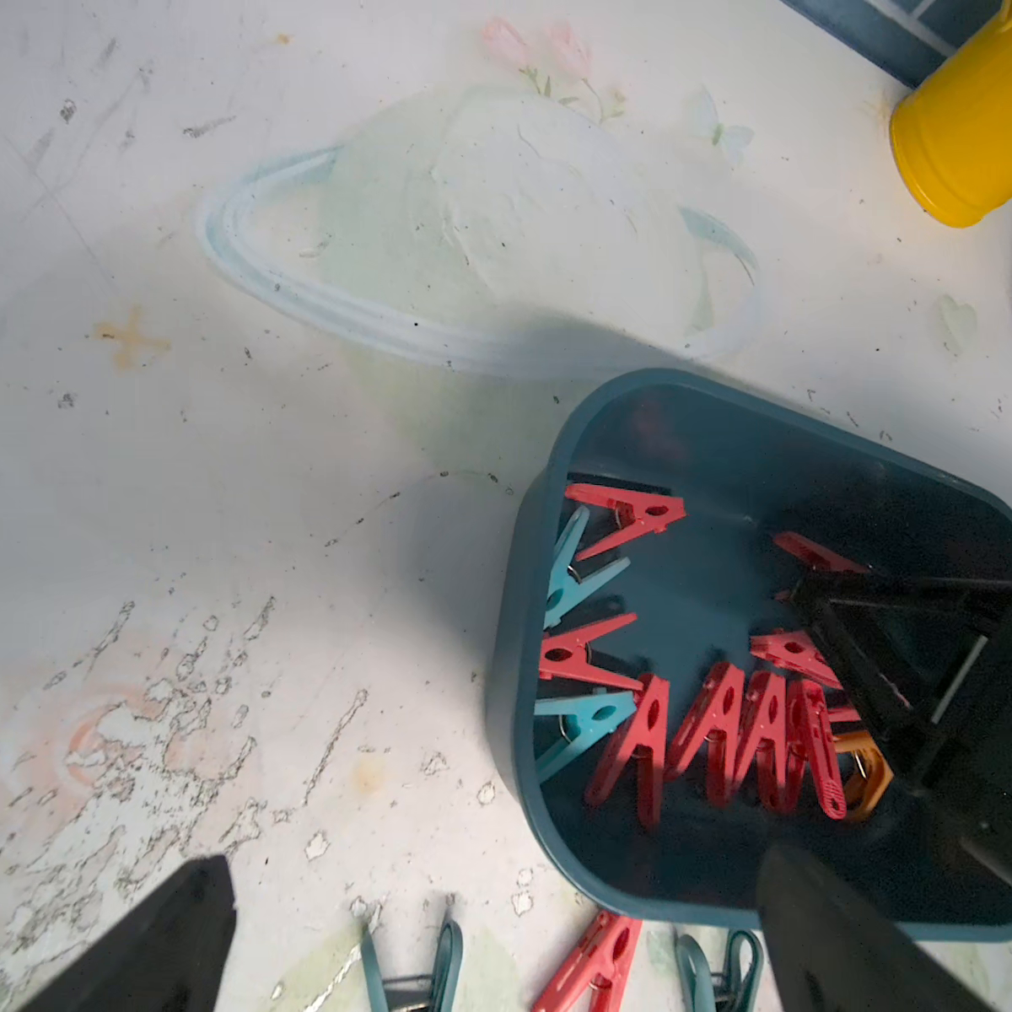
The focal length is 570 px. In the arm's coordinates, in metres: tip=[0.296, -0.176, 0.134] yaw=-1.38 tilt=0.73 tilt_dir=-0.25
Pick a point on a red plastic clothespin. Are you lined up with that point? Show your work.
Red plastic clothespin: pixel (712, 718)
Where the gripper would land if lowered straight down: (377, 744)
Gap right in the image ≈ 0.136 m
Gap up in the image ≈ 0.004 m
Image right, in the arm's axes = (cos(yaw), sin(yaw)) = (cos(-1.38), sin(-1.38)) = (0.190, -0.982)
Image up, in the arm's axes = (-sin(yaw), cos(yaw)) = (0.982, 0.190)
Move = gap right · image right + gap up · image up = 0.136 · (0.190, -0.982) + 0.004 · (0.982, 0.190) = (0.030, -0.133) m
New position = tip + move = (0.296, -0.176) + (0.030, -0.133) = (0.326, -0.309) m
Length of the move = √(0.030² + (-0.133)²) = 0.136 m
Lined up (within 0.02 m)? 0.136 ≥ 0.02, so no
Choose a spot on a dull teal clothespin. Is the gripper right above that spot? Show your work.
Dull teal clothespin: pixel (566, 592)
Where the gripper would land if lowered straight down: (377, 744)
Gap right in the image ≈ 0.070 m
Gap up in the image ≈ 0.053 m
Image right, in the arm's axes = (cos(yaw), sin(yaw)) = (cos(-1.38), sin(-1.38)) = (0.190, -0.982)
Image up, in the arm's axes = (-sin(yaw), cos(yaw)) = (0.982, 0.190)
Move = gap right · image right + gap up · image up = 0.070 · (0.190, -0.982) + 0.053 · (0.982, 0.190) = (0.065, -0.059) m
New position = tip + move = (0.296, -0.176) + (0.065, -0.059) = (0.361, -0.235) m
Length of the move = √(0.065² + (-0.059)²) = 0.088 m
Lined up (within 0.02 m)? 0.088 ≥ 0.02, so no
